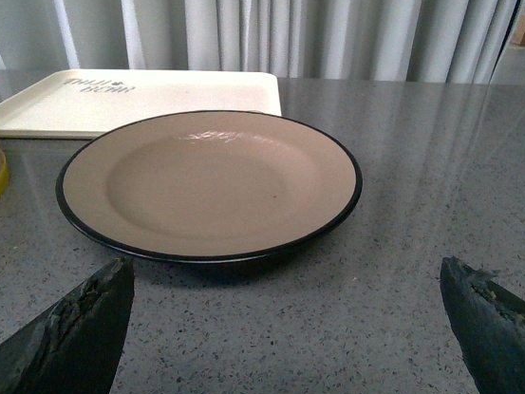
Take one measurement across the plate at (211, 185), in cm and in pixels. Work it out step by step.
True size ≈ 21.1 cm
Edges: (56, 187), (361, 187)
Size in the image = 361 - 56 = 305 px
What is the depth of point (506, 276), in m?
0.257
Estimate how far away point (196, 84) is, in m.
0.640
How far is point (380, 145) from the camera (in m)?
0.443
